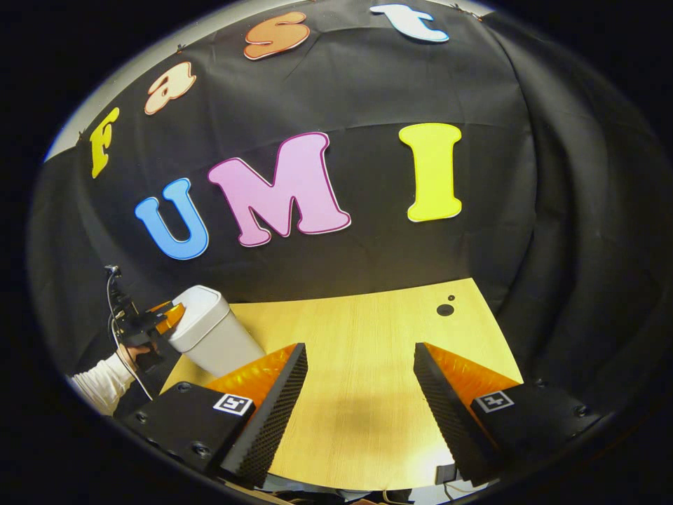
(1) What depth does the camera see the point at x=413, y=268 at? I need it in inches.
Solution: about 26.7 inches
(2) At what distance from the camera does the white bin at x=214, y=337 appear? I need it in inches.
Solution: about 18.0 inches
(3) Is the light wooden table at x=361, y=315 farther from the camera than the point at x=491, y=135, or is it the other way around?
Solution: the light wooden table at x=361, y=315
(4) Checking: how far is the point at x=345, y=319 from my camera right now? I need it in inches.
Solution: about 27.0 inches
